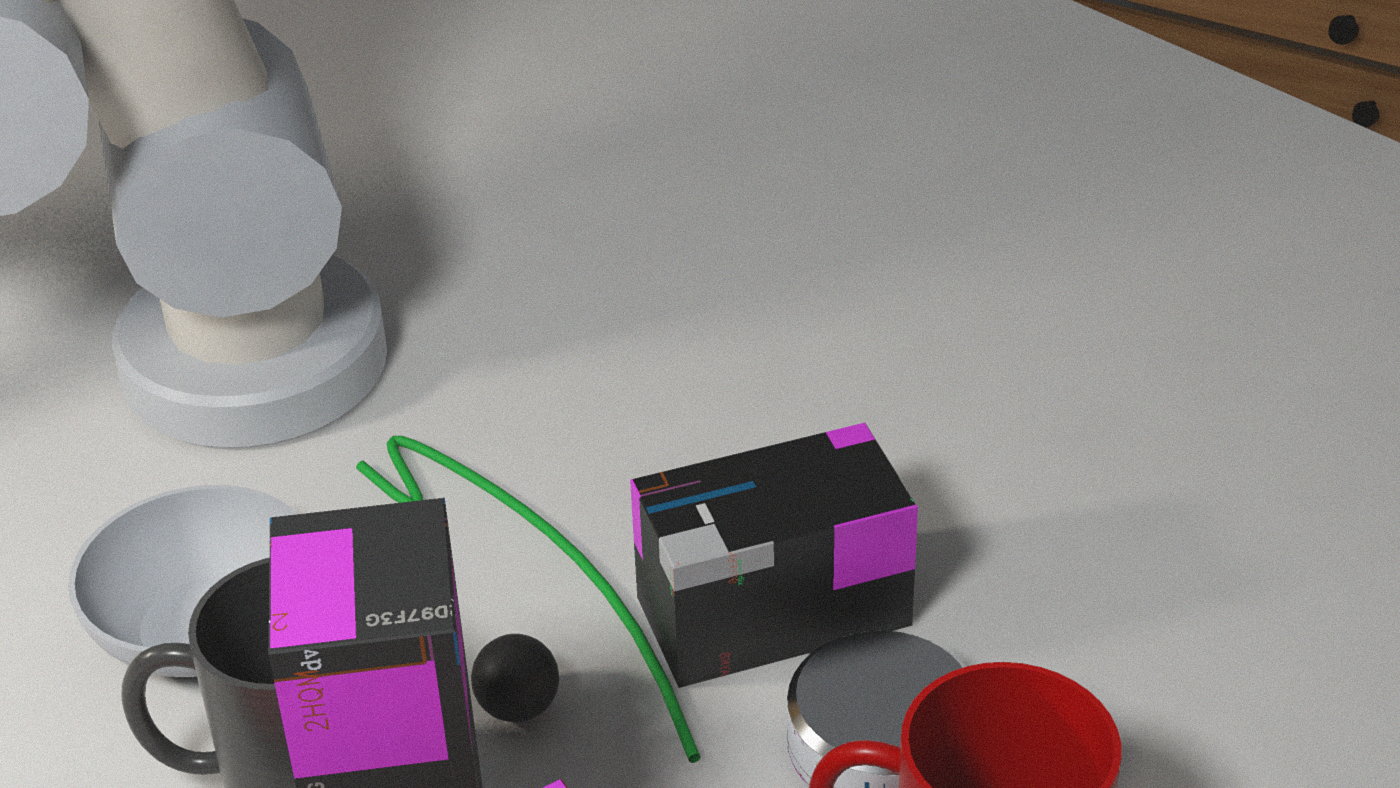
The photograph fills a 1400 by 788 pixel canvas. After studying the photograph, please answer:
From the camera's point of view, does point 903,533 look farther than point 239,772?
Yes

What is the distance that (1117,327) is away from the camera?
1238mm

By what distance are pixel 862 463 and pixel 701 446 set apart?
5.93 inches

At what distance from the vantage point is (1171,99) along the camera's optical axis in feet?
4.649

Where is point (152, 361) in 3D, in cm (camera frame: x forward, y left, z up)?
(118.0, 28.7, 1.7)

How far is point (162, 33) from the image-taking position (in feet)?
3.444

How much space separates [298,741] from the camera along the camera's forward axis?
2.610 ft

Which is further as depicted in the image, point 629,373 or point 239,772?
point 629,373

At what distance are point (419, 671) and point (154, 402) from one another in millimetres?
438

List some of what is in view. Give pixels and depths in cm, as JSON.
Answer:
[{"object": "box", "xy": [773, 552], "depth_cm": 100.3}]

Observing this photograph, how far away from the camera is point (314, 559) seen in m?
0.802

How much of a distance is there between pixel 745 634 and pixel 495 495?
0.576ft

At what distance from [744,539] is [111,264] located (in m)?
0.495

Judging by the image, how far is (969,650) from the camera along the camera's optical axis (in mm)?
1051

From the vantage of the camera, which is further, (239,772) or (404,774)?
(239,772)

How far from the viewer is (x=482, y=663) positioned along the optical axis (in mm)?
1005

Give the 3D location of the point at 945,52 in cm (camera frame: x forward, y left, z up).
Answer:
(146.8, -16.0, 22.3)

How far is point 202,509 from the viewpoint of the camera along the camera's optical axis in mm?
1095
